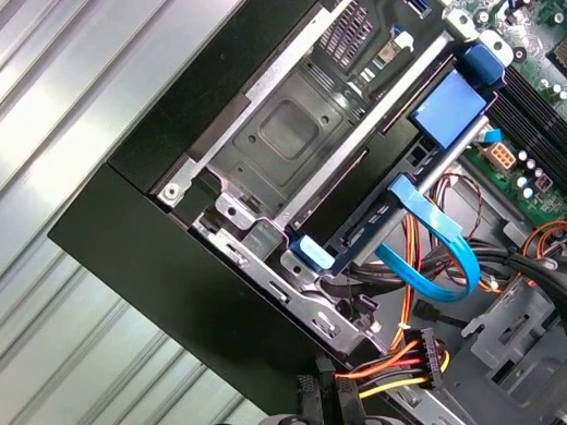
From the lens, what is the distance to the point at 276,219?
17.9cm

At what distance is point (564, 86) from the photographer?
0.32 m

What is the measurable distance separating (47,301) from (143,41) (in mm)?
208

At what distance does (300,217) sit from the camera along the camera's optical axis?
18.2cm

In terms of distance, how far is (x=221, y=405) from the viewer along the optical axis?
33.9cm

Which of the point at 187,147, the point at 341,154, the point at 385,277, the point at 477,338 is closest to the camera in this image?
the point at 187,147

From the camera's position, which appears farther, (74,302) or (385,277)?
(74,302)

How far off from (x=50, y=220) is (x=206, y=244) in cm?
21.9

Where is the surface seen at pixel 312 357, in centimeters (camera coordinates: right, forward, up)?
(1.1, 16.4, -5.6)

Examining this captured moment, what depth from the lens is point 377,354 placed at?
0.560 ft

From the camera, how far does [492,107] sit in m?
0.31

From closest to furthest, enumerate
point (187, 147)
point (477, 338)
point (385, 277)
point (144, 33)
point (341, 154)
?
point (187, 147), point (341, 154), point (385, 277), point (477, 338), point (144, 33)

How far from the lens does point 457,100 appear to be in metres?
0.18

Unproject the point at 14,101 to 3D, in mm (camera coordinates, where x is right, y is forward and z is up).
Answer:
(-195, 320, 80)

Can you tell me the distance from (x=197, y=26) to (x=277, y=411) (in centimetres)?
27.5

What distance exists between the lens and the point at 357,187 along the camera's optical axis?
0.595 feet

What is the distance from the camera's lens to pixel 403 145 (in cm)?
18.1

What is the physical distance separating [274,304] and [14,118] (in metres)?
0.27

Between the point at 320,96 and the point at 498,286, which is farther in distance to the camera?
the point at 320,96

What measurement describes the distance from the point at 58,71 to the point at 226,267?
0.811 ft

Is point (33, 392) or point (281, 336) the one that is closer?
point (281, 336)

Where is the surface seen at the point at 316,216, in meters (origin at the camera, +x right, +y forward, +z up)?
(0.014, 0.182, -0.002)

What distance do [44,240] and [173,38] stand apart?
17.9cm
